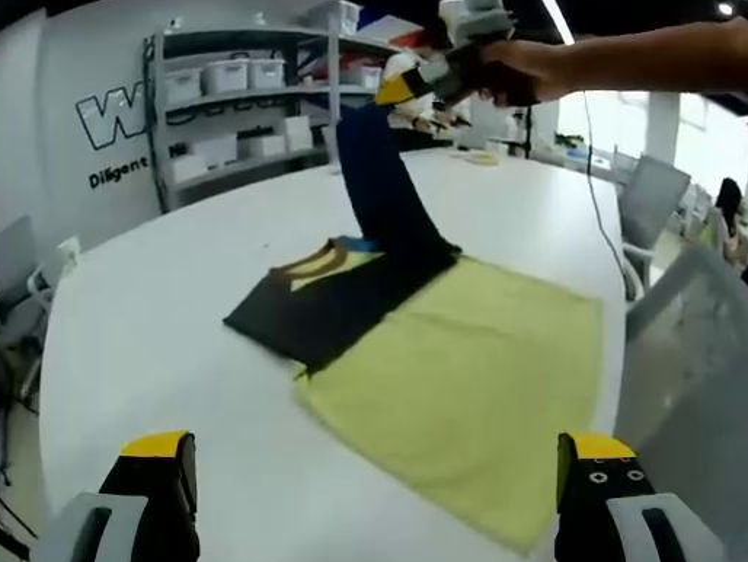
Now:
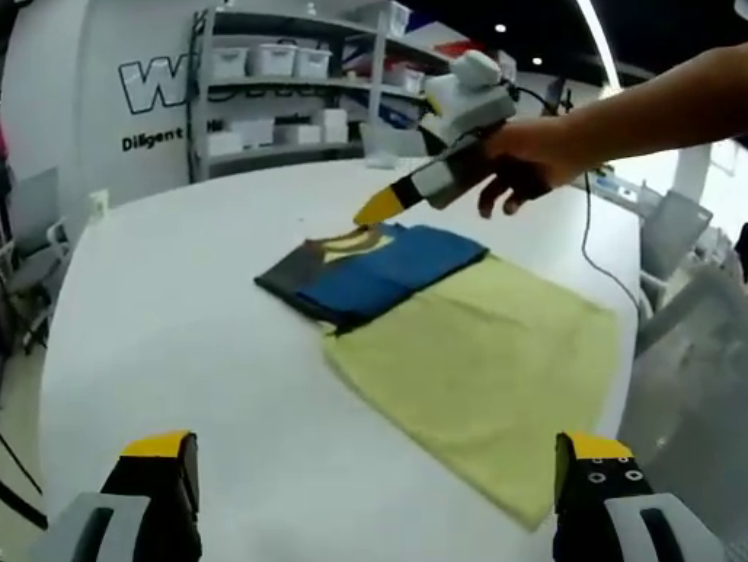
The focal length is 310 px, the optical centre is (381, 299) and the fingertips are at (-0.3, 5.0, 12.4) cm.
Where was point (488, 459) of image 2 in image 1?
[475, 490]
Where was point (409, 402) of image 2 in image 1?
[390, 439]
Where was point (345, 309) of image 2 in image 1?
[316, 342]
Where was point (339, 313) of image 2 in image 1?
[310, 348]
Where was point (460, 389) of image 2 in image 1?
[440, 417]
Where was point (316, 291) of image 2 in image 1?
[285, 326]
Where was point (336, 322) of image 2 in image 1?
[306, 360]
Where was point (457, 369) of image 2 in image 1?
[435, 394]
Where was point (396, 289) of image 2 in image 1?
[367, 311]
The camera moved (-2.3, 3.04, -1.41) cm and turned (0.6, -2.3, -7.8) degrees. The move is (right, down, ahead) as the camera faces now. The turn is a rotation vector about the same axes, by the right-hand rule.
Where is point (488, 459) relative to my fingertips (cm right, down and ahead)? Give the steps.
Same point in image 1: (475, 490)
Lens distortion: too large to triangulate
Depth ≈ 19.8 cm
Right of the camera ≈ 7.9 cm
Down from the camera ≈ 11.8 cm
Offset = (right, down, depth) − fingertips = (7.9, 11.8, 19.8) − (-0.3, 5.0, 12.4) = (8.2, 6.8, 7.4) cm
Between the fingers? no
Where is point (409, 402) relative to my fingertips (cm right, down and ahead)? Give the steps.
Same point in image 1: (390, 439)
Lens distortion: too large to triangulate
Depth ≈ 24.0 cm
Right of the camera ≈ 2.3 cm
Down from the camera ≈ 8.3 cm
Offset = (right, down, depth) − fingertips = (2.3, 8.3, 24.0) − (-0.3, 5.0, 12.4) = (2.6, 3.3, 11.6) cm
Between the fingers? no
